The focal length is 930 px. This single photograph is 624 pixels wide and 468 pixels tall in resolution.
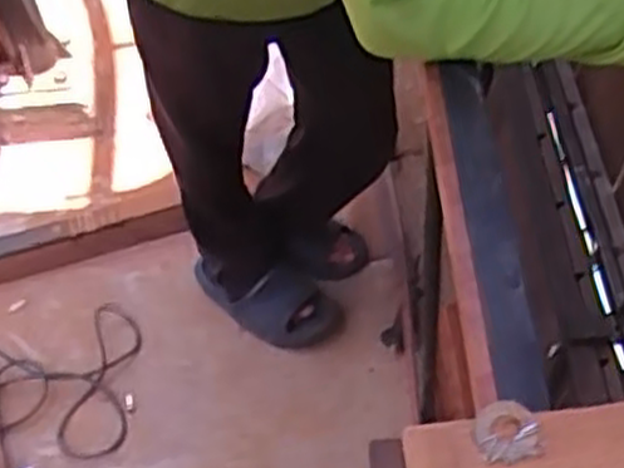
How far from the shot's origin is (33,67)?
6.189ft

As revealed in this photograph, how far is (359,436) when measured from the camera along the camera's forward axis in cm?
141.9

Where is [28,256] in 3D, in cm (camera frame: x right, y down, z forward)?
(-48.6, 4.0, 165.4)

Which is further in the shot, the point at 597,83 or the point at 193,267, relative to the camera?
the point at 193,267

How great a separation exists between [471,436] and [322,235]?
3.634 ft

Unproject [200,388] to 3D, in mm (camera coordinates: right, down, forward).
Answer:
(-178, 248, 1505)

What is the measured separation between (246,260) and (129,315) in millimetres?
230

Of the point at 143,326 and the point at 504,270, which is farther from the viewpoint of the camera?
the point at 143,326

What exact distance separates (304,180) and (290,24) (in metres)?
0.33

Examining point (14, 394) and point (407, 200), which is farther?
point (407, 200)

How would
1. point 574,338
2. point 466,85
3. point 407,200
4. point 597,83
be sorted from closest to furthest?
point 466,85
point 574,338
point 597,83
point 407,200

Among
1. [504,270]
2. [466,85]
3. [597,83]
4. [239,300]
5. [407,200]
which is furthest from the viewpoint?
[407,200]

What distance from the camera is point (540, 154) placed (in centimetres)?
148.1

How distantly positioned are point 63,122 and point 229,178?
1.916 feet

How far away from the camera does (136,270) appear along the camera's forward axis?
1.63 m

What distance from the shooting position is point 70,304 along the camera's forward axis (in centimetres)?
159.1

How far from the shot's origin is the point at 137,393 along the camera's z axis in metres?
1.50

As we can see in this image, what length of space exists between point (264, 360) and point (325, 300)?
0.14 metres

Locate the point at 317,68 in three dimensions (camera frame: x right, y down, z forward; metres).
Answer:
(0.008, -0.214, 1.220)

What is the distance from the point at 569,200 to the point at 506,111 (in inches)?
13.06

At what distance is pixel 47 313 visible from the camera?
1.58m

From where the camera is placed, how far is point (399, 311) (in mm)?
1527

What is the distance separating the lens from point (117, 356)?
1562mm
